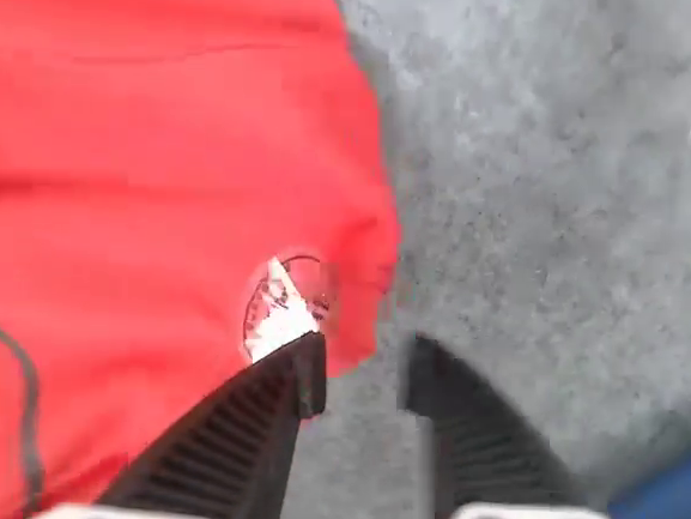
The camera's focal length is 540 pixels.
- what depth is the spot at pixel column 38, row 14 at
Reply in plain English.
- The spot at pixel column 38, row 14 sits 12.5 cm from the camera.
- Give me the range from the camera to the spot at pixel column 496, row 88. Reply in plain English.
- The spot at pixel column 496, row 88 lies at roughly 14.0 cm from the camera.
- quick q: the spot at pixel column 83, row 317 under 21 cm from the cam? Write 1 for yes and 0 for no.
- 1
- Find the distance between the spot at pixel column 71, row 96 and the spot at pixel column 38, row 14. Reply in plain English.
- A straight line from the spot at pixel column 71, row 96 to the spot at pixel column 38, row 14 would be 2.0 cm long.
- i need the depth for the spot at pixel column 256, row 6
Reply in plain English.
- Along the camera's viewing axis, the spot at pixel column 256, row 6 is 12.7 cm out.
